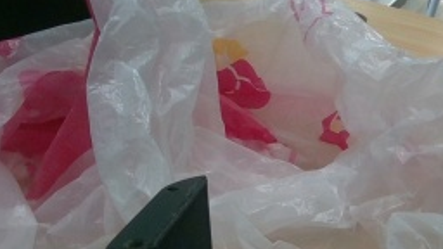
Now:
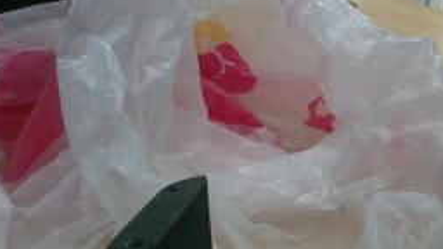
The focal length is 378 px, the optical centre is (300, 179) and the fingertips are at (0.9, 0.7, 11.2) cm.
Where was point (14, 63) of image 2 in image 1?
[41, 83]
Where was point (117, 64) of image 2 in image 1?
[144, 89]
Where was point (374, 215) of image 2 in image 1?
[393, 237]
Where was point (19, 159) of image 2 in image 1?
[45, 177]
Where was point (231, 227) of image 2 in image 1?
[249, 245]
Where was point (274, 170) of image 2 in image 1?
[291, 188]
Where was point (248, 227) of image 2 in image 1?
[266, 245]
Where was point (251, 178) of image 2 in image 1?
[269, 196]
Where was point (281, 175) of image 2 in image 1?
[298, 193]
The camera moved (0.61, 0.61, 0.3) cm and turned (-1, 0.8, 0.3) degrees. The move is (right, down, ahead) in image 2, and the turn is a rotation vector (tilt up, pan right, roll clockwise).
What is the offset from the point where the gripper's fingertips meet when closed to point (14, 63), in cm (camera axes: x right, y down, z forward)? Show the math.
Match in image 1: (41, 83)
Lens distortion: small
Corrected for the turn = (41, 83) rotated by (1, -0.8, -0.3) degrees = (31, 76)
Disparity in x = 31 − 14 = 17 px
Pixels from centre = 31 − 300 = -269 px
Depth = (focal length × move right − pixels from centre × move ahead) ÷ disparity = (378 × 0.61 − (-269) × 0.3) ÷ 17 = (230.58 − (-80.7)) ÷ 17 = 311.28 ÷ 17 = 18.3 cm
Right of the camera ≈ -14.0 cm
Down from the camera ≈ -5.7 cm
From the fingertips = (right, down, depth) − fingertips = (-14.0, -5.7, 18.3) − (0.9, 0.7, 11.2) = (-14.9, -6.4, 7.1) cm
Would the fingertips close on that exact spot? no
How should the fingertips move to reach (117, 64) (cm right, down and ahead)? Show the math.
Match in image 1: (144, 89)
Lens distortion: small
Corrected for the turn = (144, 89) rotated by (1, -0.8, -0.3) degrees = (137, 82)
Disparity in x = 137 − 117 = 20 px
Pixels from centre = 137 − 300 = -163 px
Depth = (focal length × move right − pixels from centre × move ahead) ÷ disparity = (378 × 0.61 − (-163) × 0.3) ÷ 20 = (230.58 − (-48.9)) ÷ 20 = 279.48 ÷ 20 = 14.0 cm
Right of the camera = (x − centre x) × depth ÷ focal length = (117 − 300) × 14.0 ÷ 378 = -6.8 cm
Down from the camera = (y − centre y) × depth ÷ focal length = (64 − 179) × 14.0 ÷ 378 = -4.3 cm
From the fingertips = (right, down, depth) − fingertips = (-6.8, -4.3, 14.0) − (0.9, 0.7, 11.2) = (-7.7, -5.0, 2.8) cm
Would the fingertips close on that exact spot? no
